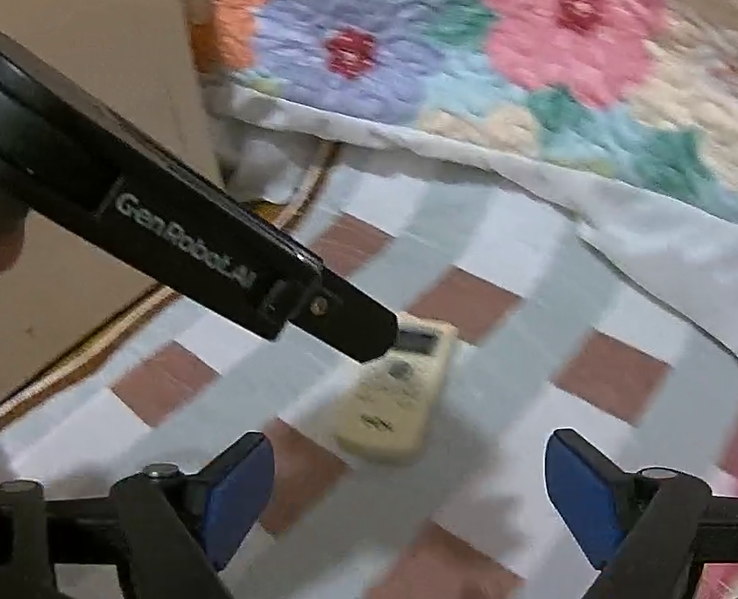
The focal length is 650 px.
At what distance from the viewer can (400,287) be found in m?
0.54

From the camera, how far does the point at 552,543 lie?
14.05 inches

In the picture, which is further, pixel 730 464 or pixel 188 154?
pixel 188 154

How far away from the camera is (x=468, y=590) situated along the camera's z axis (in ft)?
1.12

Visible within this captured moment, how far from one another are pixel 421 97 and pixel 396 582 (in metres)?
0.38

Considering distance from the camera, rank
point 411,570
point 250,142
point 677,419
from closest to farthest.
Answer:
point 411,570 → point 677,419 → point 250,142

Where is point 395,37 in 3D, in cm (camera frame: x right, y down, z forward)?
(2.1, -22.1, 51.9)

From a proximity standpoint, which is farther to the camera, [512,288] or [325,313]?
[512,288]

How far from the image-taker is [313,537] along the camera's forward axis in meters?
0.38

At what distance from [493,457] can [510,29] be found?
1.084 feet

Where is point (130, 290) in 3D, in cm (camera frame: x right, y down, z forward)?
(-21.4, -0.8, 55.7)

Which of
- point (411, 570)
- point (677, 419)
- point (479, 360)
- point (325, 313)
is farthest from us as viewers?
point (479, 360)

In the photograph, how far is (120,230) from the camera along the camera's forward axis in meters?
0.11

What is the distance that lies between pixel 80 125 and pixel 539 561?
1.117 ft

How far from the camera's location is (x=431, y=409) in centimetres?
43.4

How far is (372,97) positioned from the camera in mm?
541

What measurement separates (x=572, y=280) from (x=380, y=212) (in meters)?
0.19

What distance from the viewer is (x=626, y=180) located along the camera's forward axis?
18.20 inches

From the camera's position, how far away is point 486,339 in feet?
1.60

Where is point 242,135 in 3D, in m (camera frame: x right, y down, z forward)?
(-0.126, -0.162, 0.625)

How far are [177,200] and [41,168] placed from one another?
27 millimetres

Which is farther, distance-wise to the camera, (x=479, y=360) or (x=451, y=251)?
(x=451, y=251)

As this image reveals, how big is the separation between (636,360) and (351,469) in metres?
0.22
